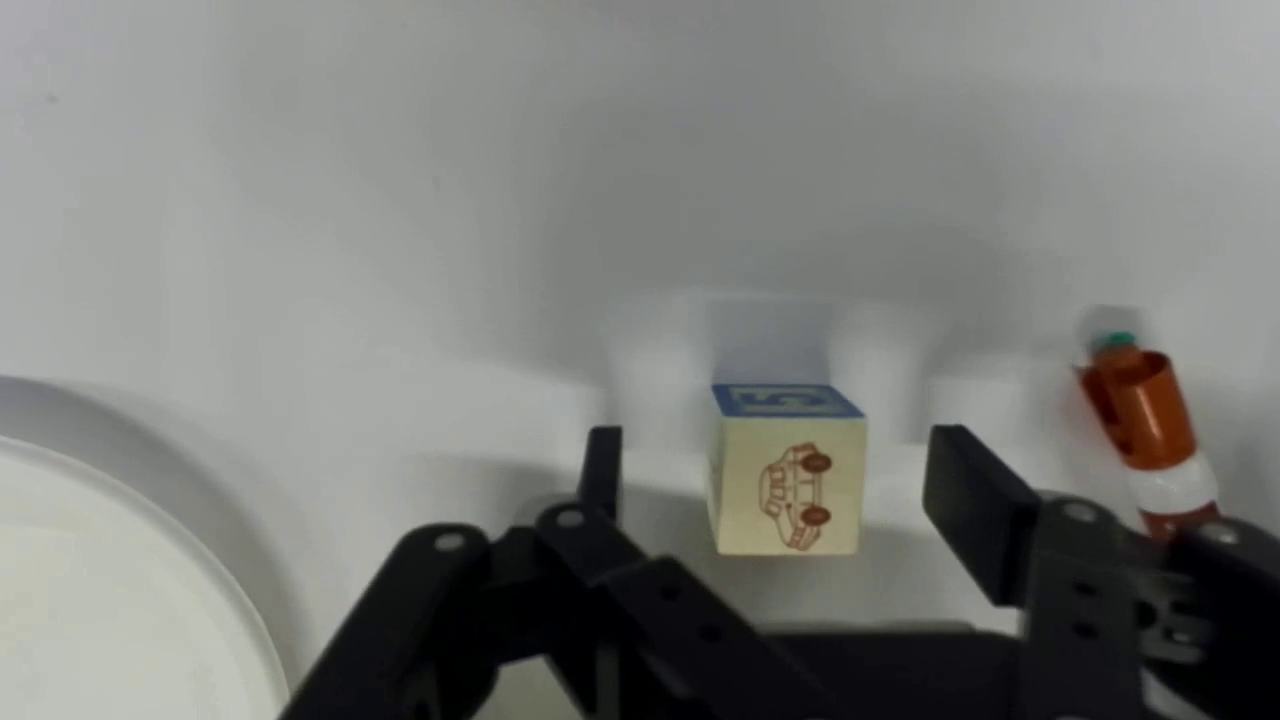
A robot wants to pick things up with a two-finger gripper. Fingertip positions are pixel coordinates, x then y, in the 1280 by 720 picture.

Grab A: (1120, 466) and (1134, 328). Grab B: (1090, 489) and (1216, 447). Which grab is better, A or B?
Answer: B

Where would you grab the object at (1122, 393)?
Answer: [[1061, 467], [1221, 391]]

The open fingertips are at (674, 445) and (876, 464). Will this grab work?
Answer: Yes

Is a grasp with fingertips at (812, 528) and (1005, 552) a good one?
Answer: No

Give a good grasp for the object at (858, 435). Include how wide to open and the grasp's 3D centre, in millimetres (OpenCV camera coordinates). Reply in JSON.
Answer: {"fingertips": [[662, 453], [889, 456]], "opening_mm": 52, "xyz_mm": [30, 20, 168]}

